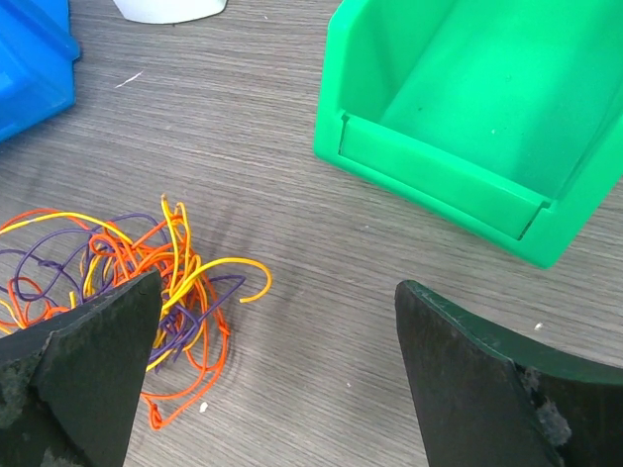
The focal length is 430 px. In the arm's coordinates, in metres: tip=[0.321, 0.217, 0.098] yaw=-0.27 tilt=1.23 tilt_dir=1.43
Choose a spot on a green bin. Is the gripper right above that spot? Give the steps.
Green bin: at (499, 101)
Going straight down, the gripper lands at: (333, 320)
Error right in the image ≈ 0.094 m
Error up in the image ≈ 0.109 m
Image right, in the arm's axes = (cos(yaw), sin(yaw)) = (cos(-0.27), sin(-0.27)) = (0.964, -0.267)
Image up, in the arm's axes = (-sin(yaw), cos(yaw)) = (0.267, 0.964)
Move = error right × image right + error up × image up = 0.094 × (0.964, -0.267) + 0.109 × (0.267, 0.964) = (0.120, 0.080) m
New position = tip + move = (0.321, 0.217) + (0.120, 0.080) = (0.441, 0.297) m
Length of the move = √(0.120² + 0.080²) = 0.144 m
Lined up (within 0.02 m)? 0.144 ≥ 0.02, so no
